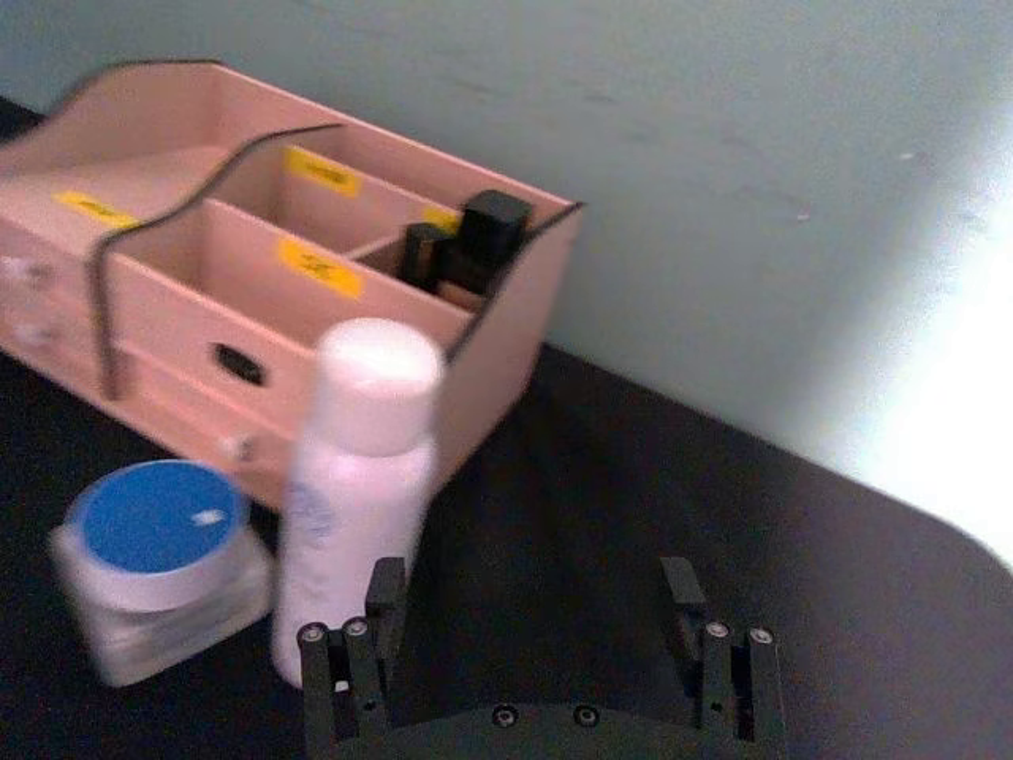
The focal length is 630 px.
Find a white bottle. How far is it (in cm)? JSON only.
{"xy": [355, 493], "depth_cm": 17.7}
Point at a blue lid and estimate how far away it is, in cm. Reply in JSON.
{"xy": [159, 545], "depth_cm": 20.9}
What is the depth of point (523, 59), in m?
0.426
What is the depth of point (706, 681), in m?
0.122
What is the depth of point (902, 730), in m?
0.288
